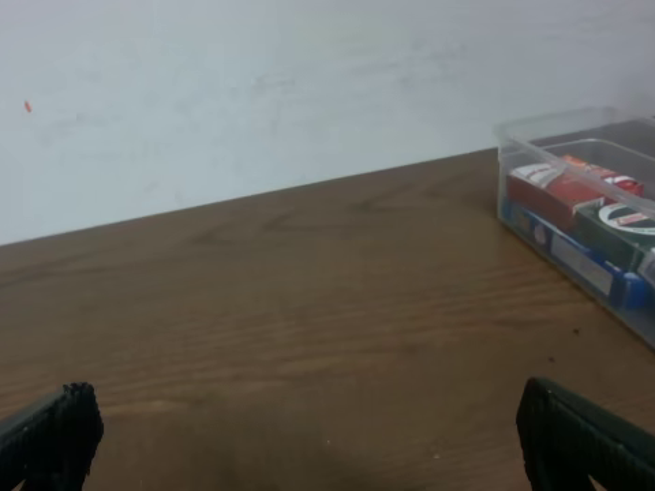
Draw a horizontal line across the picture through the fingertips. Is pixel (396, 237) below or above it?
Above.
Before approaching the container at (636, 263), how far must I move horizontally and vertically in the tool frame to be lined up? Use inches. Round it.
10 inches right, then 3 inches down.
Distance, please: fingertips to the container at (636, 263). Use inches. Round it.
Around 13 inches.
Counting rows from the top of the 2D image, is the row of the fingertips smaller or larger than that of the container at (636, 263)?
Larger.
